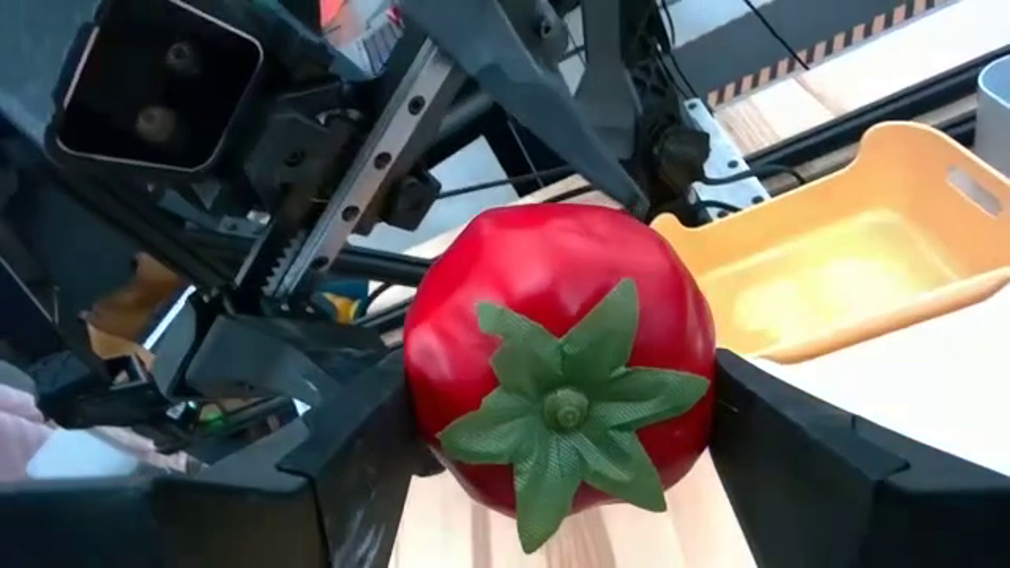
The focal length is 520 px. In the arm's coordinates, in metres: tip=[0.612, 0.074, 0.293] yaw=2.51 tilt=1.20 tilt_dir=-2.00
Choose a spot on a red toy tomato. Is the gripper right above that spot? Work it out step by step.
Red toy tomato: at (556, 355)
Spot straight below the gripper: (561, 374)
Offset right in the image ≈ 0.007 m
Offset up in the image ≈ -0.013 m (measured in the arm's xy plane; from this camera angle, the point appears above the landing spot)
Image right, in the arm's axes = (cos(yaw), sin(yaw)) = (cos(2.51), sin(2.51)) = (-0.807, 0.590)
Image up, in the arm's axes = (-sin(yaw), cos(yaw)) = (-0.590, -0.807)
Move = offset right × image right + offset up × image up = 0.007 × (-0.807, 0.590) + (-0.013) × (-0.590, -0.807) = (0.002, 0.015) m
New position = tip + move = (0.612, 0.074) + (0.002, 0.015) = (0.614, 0.089) m
Length of the move = √(0.002² + 0.015²) = 0.015 m
Lined up (within 0.02 m)? 0.015 < 0.02, so yes
